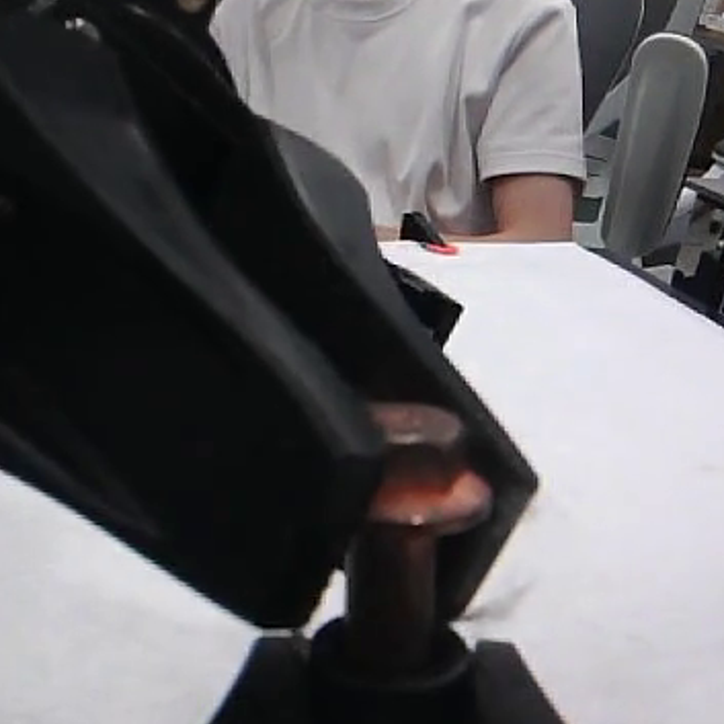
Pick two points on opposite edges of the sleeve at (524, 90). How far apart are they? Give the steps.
True size ≈ 8.9 cm
Endpoints: (494, 92), (580, 88)
Size in the image = √((580 − 494)² + (92 − 88)²) = 86 px
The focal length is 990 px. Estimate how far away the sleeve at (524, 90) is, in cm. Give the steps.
Distance from the camera = focal length × true size ÷ size in the image = 990 × 8.9 ÷ 86 = 102.5 cm
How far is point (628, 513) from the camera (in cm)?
40.8
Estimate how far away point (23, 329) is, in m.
0.11
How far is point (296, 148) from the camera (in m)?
0.14
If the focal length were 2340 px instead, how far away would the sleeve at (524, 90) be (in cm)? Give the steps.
Distance from the camera = focal length × true size ÷ size in the image = 2340 × 8.9 ÷ 86 = 242.2 cm
